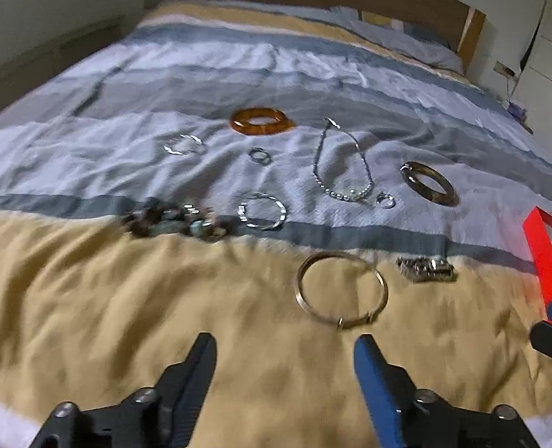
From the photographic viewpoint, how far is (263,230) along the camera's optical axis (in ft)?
0.770

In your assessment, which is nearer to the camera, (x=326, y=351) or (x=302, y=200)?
(x=326, y=351)

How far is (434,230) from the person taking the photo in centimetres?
25.8

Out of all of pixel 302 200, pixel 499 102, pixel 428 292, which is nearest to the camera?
pixel 428 292

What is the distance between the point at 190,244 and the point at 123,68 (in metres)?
0.586

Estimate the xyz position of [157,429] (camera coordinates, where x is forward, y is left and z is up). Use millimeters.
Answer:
(58, 32, -53)

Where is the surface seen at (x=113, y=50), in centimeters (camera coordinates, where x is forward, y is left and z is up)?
(70.4, 51.7, 57.9)

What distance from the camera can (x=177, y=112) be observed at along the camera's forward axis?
1.199 feet

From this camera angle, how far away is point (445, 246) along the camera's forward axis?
245 mm

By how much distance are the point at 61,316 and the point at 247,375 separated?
0.139m

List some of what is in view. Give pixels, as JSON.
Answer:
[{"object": "silver chain-link bracelet", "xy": [425, 269]}, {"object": "thin gold bangle", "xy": [341, 286]}, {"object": "amber bangle", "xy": [262, 120]}, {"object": "brown bangle", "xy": [429, 182]}, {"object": "bead bracelet", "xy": [175, 222]}, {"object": "pearl necklace", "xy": [342, 165]}]

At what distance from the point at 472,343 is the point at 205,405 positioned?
0.623 ft

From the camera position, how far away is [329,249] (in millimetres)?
228

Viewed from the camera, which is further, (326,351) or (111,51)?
(111,51)

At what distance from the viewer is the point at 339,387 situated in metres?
0.138

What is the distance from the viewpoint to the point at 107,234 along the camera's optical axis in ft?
0.686

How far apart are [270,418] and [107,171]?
0.882 ft

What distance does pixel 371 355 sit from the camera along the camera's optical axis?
0.302ft
